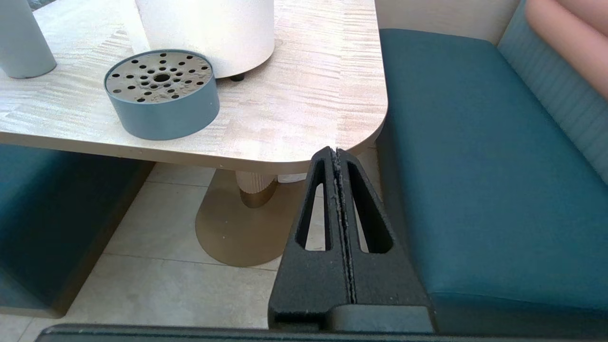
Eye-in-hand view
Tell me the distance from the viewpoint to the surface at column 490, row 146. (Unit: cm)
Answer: The depth is 83.1 cm.
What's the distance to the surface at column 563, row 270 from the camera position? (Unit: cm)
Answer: 59.1 cm.
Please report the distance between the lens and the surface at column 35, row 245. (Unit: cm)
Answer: Roughly 73.7 cm from the viewpoint.
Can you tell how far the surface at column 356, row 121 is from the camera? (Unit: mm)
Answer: 388 mm from the camera.
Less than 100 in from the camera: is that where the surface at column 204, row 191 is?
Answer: yep
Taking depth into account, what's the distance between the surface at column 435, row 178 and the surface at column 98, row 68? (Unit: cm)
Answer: About 71.1 cm.
